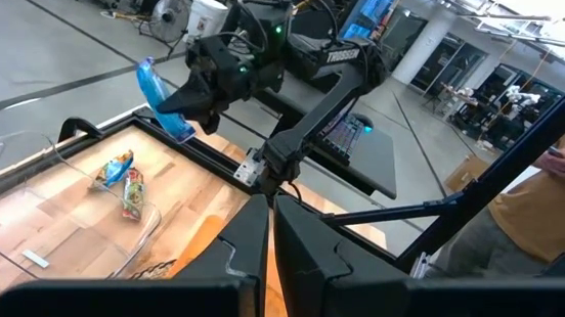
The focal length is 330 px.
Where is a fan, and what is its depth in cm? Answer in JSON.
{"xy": [170, 15], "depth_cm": 373.4}
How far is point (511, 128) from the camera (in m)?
4.752
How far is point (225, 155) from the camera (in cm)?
85.4
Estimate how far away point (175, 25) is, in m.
3.811
